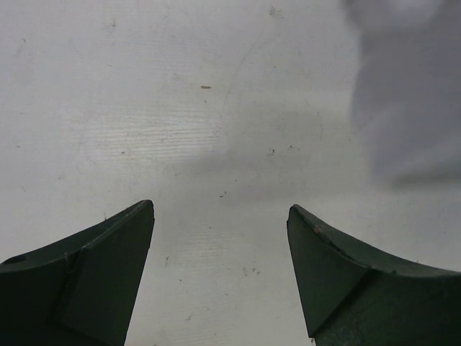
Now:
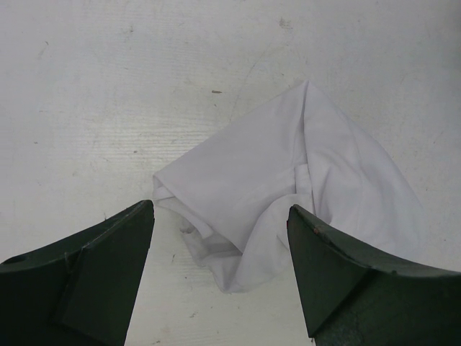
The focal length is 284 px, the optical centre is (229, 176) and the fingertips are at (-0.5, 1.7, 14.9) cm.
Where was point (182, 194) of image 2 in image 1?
[174, 194]
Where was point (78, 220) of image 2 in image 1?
[67, 225]
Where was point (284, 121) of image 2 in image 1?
[277, 116]
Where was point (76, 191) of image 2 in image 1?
[63, 196]
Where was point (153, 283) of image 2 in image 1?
[147, 286]
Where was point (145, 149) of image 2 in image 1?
[133, 149]
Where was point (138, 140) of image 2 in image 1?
[126, 140]
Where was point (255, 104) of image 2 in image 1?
[246, 98]
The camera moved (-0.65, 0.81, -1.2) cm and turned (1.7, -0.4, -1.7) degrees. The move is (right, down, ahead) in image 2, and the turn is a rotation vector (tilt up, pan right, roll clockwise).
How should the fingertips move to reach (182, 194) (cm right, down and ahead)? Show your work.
Match in image 1: (174, 194)
Lens distortion: small
With the camera's turn undone = (174, 194) rotated by (-1.7, 0.4, 1.7) degrees = (175, 201)
Disparity in x = 175 - 182 = -7 px, too small to triangulate
Depth ≈ 34.7 cm
Right of the camera = (x - centre x) × depth / focal length = (182 - 229) × 34.7 / 284 = -5.7 cm
Down from the camera = (y - centre y) × depth / focal length = (194 - 176) × 34.7 / 284 = 2.2 cm
Offset = (right, down, depth) - fingertips = (-5.7, 2.2, 34.7) - (-0.5, 1.7, 14.9) = (-5.2, 0.5, 19.8) cm
Would the fingertips close on that exact spot? no
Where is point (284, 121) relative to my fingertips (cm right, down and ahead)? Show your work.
Match in image 1: (277, 116)
Lens distortion: small
With the camera's turn undone = (277, 116) rotated by (-1.7, 0.4, 1.7) degrees = (280, 126)
Disparity in y = 126 - 121 = 5 px, too small to triangulate
Depth ≈ 36.6 cm
Right of the camera = (x - centre x) × depth / focal length = (284 - 229) × 36.6 / 284 = 7.1 cm
Down from the camera = (y - centre y) × depth / focal length = (121 - 176) × 36.6 / 284 = -7.1 cm
Offset = (right, down, depth) - fingertips = (7.1, -7.1, 36.6) - (-0.5, 1.7, 14.9) = (7.6, -8.8, 21.7) cm
Would the fingertips close on that exact spot? no
